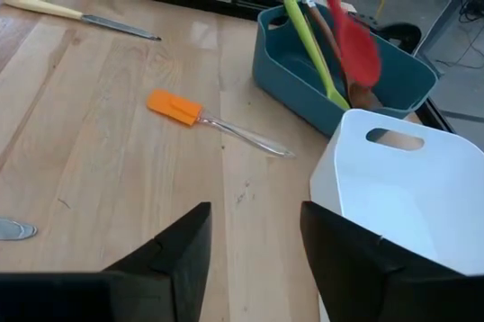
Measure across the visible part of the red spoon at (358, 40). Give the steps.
True size: about 4.2 cm
Opposite edges: (339, 45), (373, 38)
Size in the image = sqrt((373 - 339)^2 + (45 - 38)^2) = 35 px
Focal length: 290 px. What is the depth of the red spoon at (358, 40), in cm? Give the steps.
Depth = focal length * true size / size in the image = 290 * 4.2 / 35 = 34.8 cm
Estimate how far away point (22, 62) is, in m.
0.316
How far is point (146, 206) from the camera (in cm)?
24.4
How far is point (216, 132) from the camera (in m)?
0.315
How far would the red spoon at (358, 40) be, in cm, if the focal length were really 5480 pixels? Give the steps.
Depth = focal length * true size / size in the image = 5480 * 4.2 / 35 = 657.6 cm
